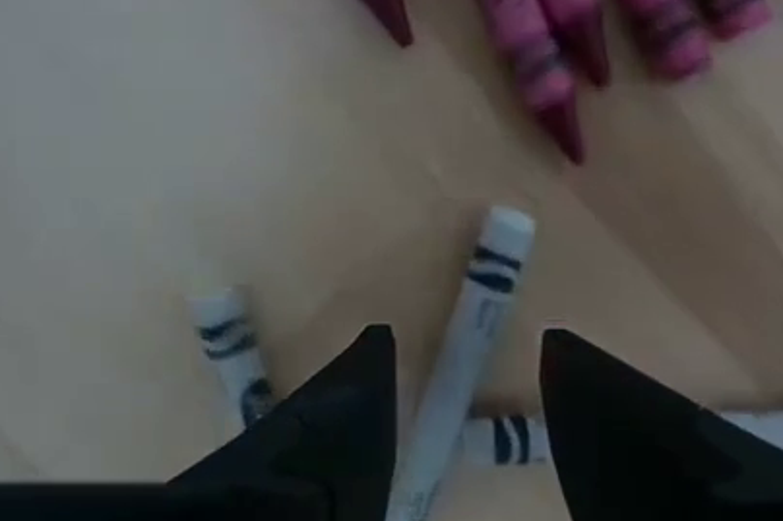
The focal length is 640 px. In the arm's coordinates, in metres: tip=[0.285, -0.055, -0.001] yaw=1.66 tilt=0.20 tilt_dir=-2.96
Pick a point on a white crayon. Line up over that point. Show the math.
White crayon: pixel (460, 353)
Going straight down, the gripper lands at: (476, 335)
Gap right in the picture ≈ -0.003 m
Gap up in the picture ≈ -0.004 m
Picture right, in the arm's axes = (cos(yaw), sin(yaw)) = (cos(1.66), sin(1.66)) = (-0.089, 0.996)
Picture up, in the arm's axes = (-sin(yaw), cos(yaw)) = (-0.996, -0.089)
Move = gap right * picture right + gap up * picture up = -0.003 * (-0.089, 0.996) + (-0.004) * (-0.996, -0.089) = (0.004, -0.003) m
Target = tip + move = (0.285, -0.055) + (0.004, -0.003) = (0.289, -0.058) m
Distance to move = sqrt(0.004^2 + (-0.003)^2) = 0.005 m
Lined up already (within 0.02 m)? 0.005 < 0.02, so yes
